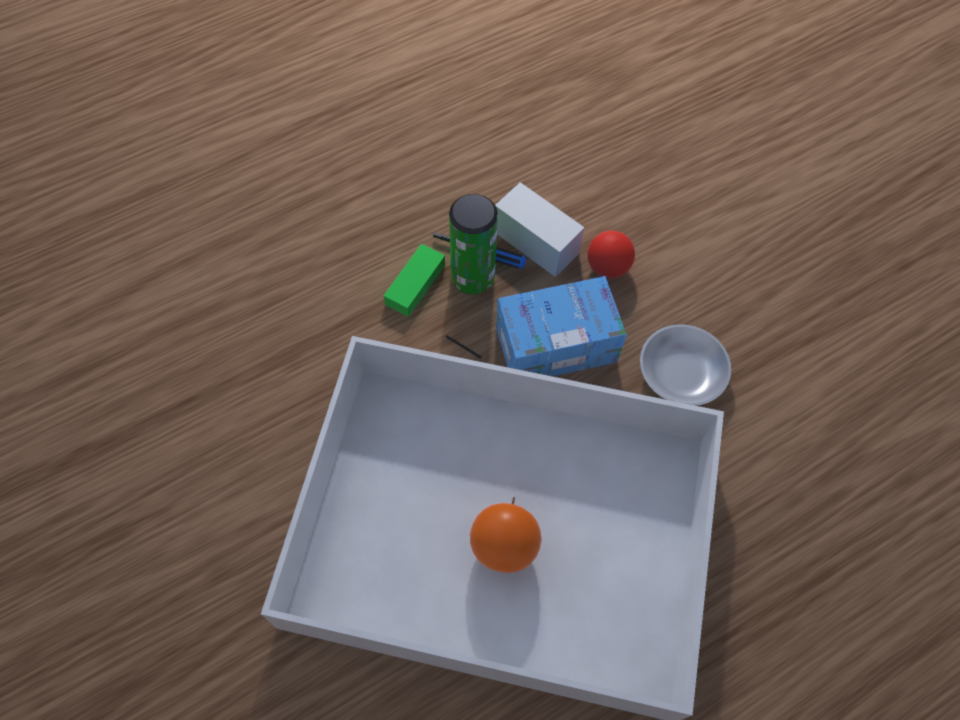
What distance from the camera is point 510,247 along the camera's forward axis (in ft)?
3.562

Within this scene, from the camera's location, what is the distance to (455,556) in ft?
2.977

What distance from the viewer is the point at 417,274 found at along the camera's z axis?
40.99 inches

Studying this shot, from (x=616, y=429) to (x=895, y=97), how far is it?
25.64 inches

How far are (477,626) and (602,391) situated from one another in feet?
0.889

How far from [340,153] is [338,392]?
389 mm

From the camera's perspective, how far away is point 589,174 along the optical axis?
113.9cm

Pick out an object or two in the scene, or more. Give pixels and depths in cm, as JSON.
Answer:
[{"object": "ball", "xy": [611, 254], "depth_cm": 102.1}, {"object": "can", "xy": [473, 243], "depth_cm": 95.3}]

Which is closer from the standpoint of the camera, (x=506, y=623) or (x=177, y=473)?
(x=506, y=623)

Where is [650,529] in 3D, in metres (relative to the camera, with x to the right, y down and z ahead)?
(0.180, 0.179, 0.923)

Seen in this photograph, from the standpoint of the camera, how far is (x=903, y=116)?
1.190 meters

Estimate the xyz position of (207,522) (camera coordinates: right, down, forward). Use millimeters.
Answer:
(-288, 172, 923)

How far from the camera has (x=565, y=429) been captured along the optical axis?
3.193ft

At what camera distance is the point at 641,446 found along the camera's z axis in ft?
3.166

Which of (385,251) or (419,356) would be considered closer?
(419,356)

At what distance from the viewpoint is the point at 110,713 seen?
0.838 meters

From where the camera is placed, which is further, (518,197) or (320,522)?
(518,197)

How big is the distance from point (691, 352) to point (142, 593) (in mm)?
651
